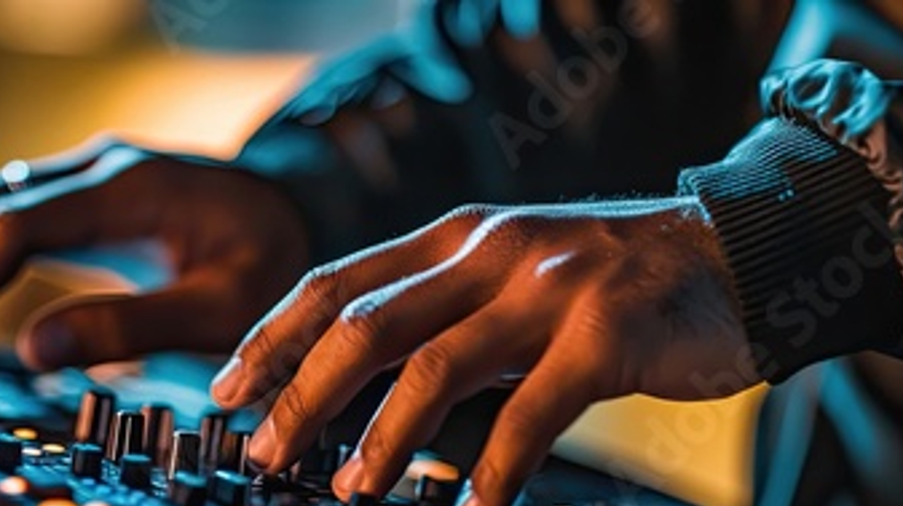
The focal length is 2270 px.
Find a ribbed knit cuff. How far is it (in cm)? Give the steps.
Location: (805, 247)
Opposite edges: (754, 129), (848, 352)
Apparent size = sqrt((848 - 754)^2 + (352 - 129)^2) = 242 px
Real size ≈ 8.0 cm
Distance = focal length * real size / apparent size = 2270 * 8.0 / 242 = 75.0 cm
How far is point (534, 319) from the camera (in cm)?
70.2
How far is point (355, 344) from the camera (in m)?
0.712
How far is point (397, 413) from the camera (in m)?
0.690
